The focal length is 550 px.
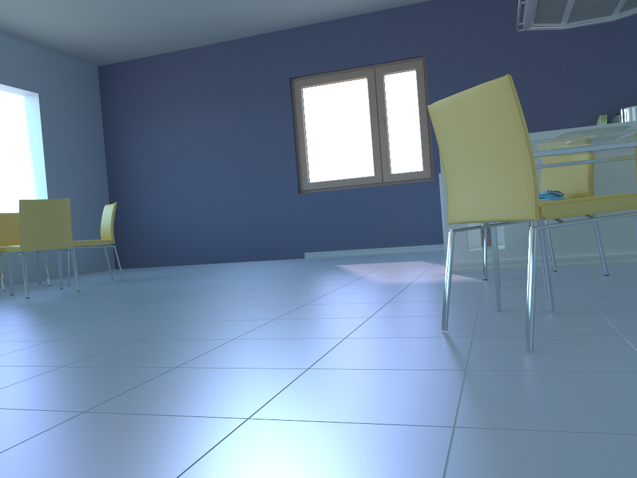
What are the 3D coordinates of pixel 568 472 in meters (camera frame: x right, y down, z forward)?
(0.34, 0.32, 0.75)

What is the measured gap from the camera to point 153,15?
533cm

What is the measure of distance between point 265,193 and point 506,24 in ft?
9.78

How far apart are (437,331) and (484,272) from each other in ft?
4.23

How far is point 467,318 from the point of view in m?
1.89

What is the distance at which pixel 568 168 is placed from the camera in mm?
2838

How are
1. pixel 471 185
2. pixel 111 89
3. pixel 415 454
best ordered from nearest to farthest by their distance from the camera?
1. pixel 415 454
2. pixel 471 185
3. pixel 111 89

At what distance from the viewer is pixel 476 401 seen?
1063 mm

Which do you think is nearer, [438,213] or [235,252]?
[438,213]

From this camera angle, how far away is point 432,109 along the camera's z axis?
166cm

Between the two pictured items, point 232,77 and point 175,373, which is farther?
point 232,77

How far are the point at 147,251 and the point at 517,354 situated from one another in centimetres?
590

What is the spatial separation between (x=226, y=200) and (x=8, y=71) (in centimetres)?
252

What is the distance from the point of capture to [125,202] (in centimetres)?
674

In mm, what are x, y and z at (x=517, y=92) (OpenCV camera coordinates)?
(1913, -1406, 5293)

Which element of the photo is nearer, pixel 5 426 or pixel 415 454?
pixel 415 454

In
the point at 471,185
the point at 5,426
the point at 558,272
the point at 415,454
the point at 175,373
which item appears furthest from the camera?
the point at 558,272

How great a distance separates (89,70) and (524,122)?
21.1 feet

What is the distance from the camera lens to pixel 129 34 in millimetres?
5788

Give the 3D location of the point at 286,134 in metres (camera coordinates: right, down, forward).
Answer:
(-0.35, -1.15, 6.05)

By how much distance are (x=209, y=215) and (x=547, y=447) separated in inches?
229

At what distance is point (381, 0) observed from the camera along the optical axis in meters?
5.40

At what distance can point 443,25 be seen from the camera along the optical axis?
216 inches
